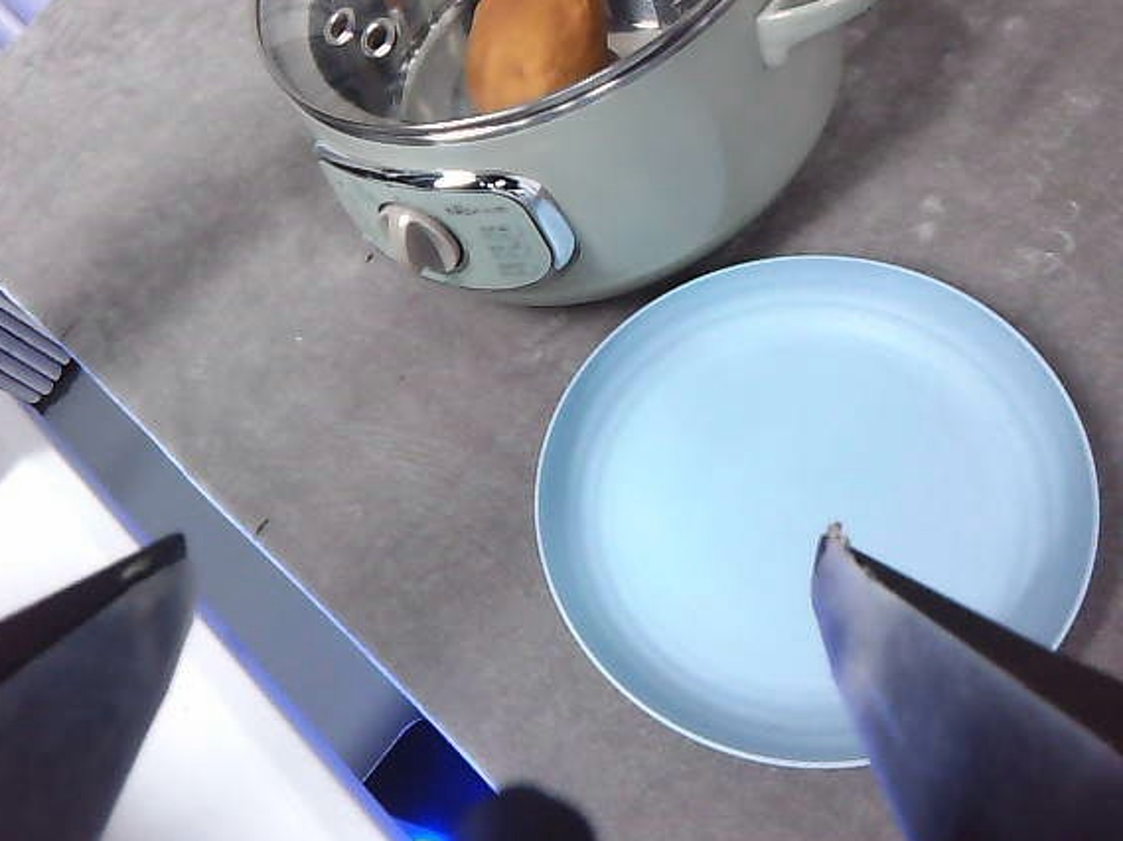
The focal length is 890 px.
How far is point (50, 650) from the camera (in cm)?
9.4
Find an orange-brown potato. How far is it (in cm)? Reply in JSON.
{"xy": [537, 34], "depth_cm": 37.6}
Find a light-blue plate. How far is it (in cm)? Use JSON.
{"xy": [782, 397], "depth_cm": 37.0}
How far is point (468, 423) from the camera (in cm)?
42.5
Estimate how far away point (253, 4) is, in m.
0.397
